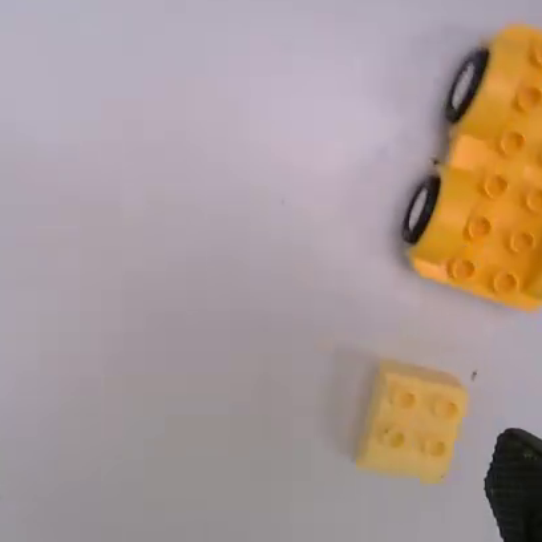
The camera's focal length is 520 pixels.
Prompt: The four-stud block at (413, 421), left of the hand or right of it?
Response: right

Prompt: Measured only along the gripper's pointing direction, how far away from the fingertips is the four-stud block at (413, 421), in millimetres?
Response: 86

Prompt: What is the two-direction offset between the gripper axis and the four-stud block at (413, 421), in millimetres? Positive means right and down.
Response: [67, 68]

